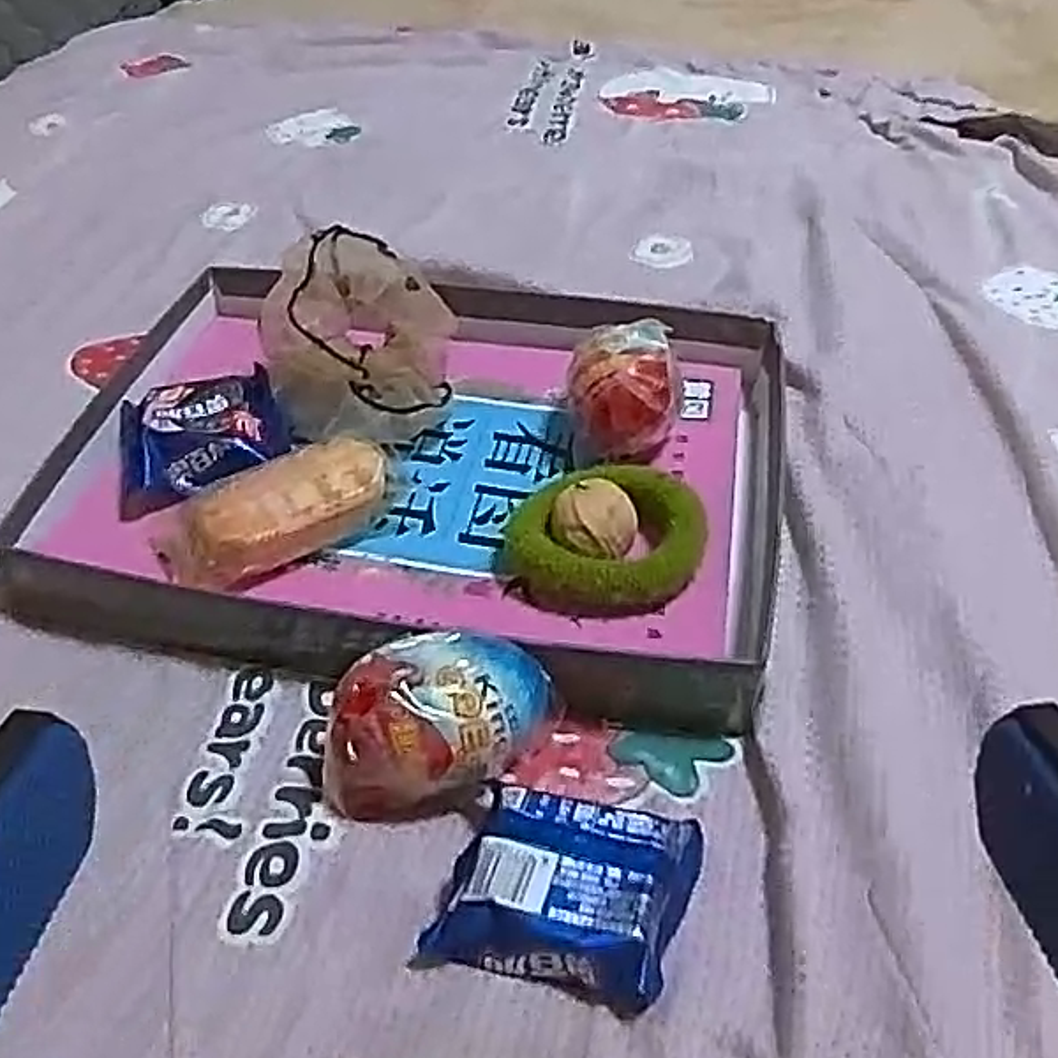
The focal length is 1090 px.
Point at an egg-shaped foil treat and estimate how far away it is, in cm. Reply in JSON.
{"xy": [439, 722], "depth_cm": 32.0}
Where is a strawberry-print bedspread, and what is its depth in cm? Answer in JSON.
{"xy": [907, 1027], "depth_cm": 25.6}
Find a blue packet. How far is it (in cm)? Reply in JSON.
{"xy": [196, 439], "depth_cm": 45.8}
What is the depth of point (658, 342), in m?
0.48
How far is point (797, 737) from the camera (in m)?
0.35
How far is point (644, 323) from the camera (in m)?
0.49
